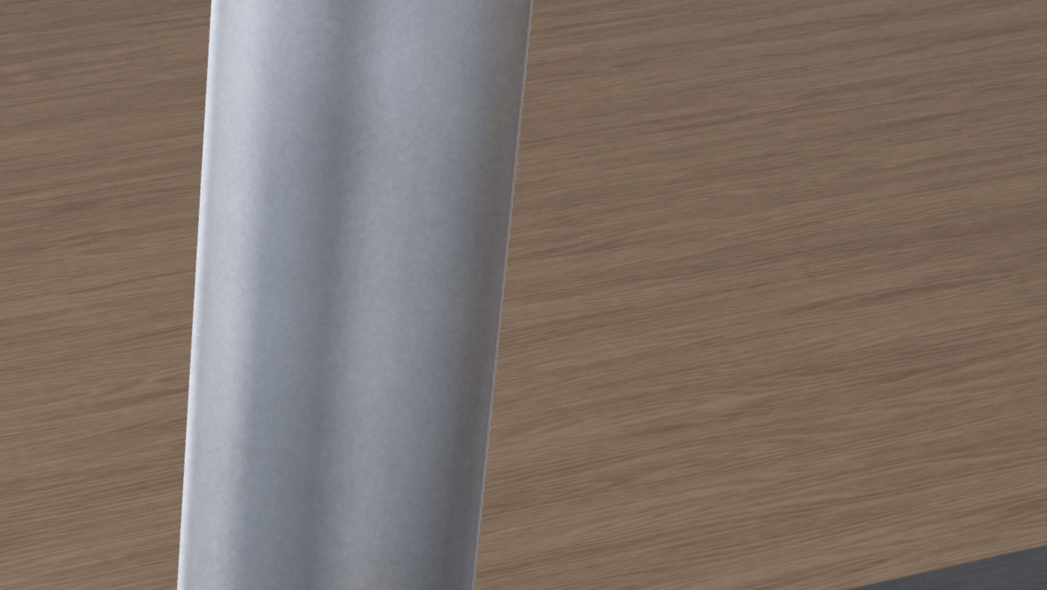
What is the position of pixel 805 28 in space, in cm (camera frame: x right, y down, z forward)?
(38.7, -36.5, 329.6)

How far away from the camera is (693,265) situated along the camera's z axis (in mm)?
2668

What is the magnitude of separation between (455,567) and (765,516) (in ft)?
6.06

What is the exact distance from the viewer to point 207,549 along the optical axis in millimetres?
380

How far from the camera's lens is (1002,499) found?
7.298 feet

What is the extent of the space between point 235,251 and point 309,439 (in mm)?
31

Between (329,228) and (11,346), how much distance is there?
7.395ft

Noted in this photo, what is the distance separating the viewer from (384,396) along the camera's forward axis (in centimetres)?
36.3

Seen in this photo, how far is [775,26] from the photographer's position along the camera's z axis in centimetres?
330.7

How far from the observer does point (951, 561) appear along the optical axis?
2137 mm

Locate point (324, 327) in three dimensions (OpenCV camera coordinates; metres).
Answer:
(-0.030, 0.005, 0.359)

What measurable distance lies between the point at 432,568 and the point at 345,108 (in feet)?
0.25

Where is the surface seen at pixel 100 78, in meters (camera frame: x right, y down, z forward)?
(-0.565, -0.289, 3.212)

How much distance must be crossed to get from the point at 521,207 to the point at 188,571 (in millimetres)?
2433

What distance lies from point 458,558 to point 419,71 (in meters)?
0.08

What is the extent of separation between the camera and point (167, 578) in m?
2.15

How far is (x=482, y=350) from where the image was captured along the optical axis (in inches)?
14.75

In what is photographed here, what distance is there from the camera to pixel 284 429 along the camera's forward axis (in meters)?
0.36
